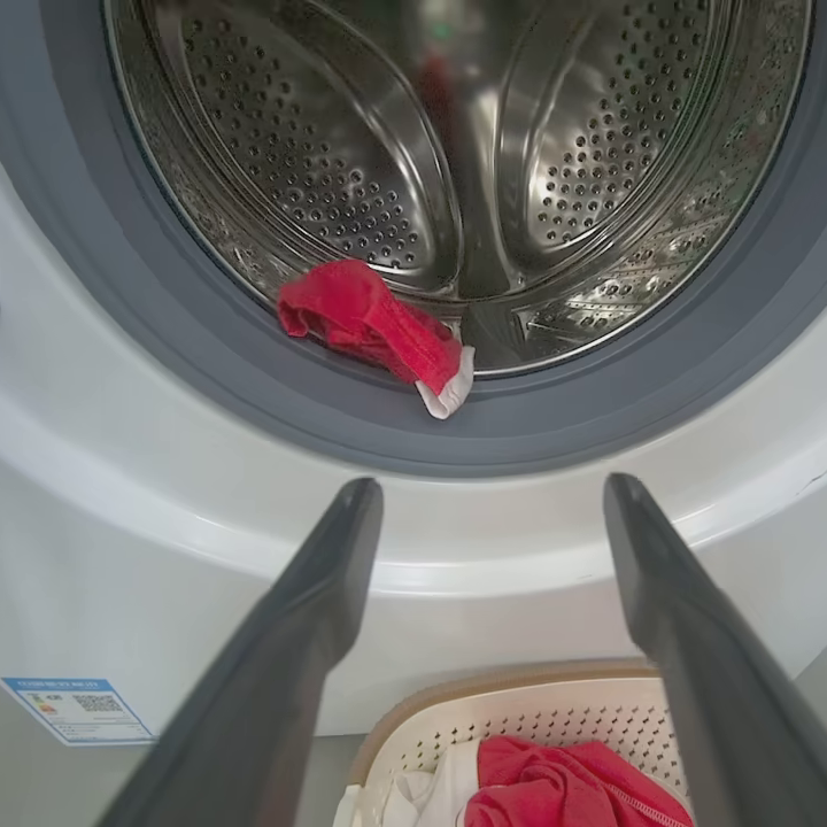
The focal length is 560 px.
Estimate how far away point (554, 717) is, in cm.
41.8
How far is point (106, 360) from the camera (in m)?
0.250
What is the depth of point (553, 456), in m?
0.300
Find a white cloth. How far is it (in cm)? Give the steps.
Position in the image: (437, 796)
Endpoints: (393, 784), (478, 784)
Size in pixels = 478 - 393 = 85 px
Real size ≈ 6.0 cm
Distance from the camera = focal length · real size / size in pixels = 560 · 6.0 / 85 = 39.5 cm
